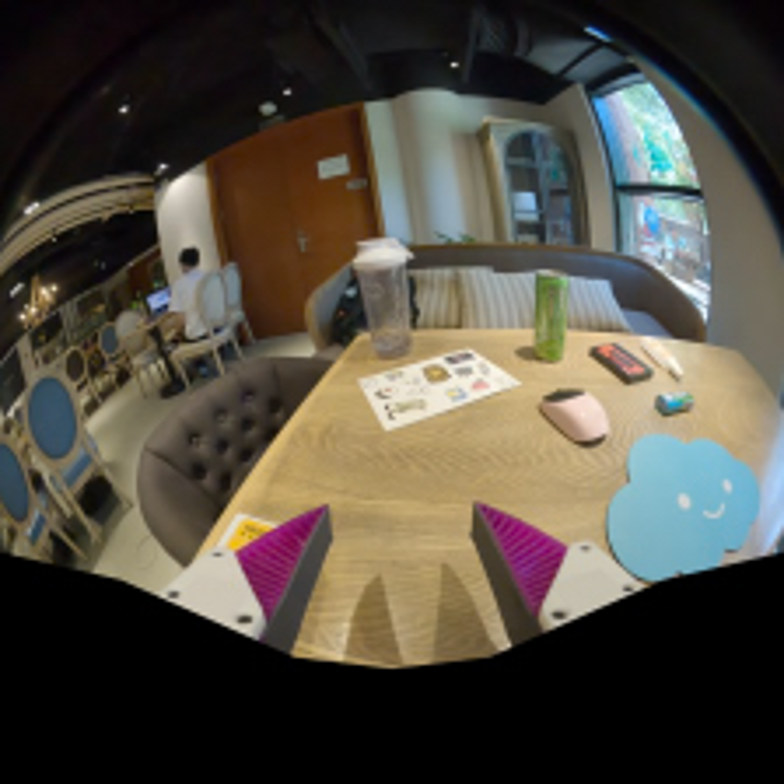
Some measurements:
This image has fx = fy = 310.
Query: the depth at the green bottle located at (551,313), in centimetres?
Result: 43.8
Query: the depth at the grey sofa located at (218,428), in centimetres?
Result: 64.2
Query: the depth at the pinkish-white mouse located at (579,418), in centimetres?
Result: 31.3
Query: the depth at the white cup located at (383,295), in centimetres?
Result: 50.4
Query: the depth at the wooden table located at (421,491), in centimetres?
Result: 29.3
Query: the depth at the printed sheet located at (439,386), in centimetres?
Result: 46.0
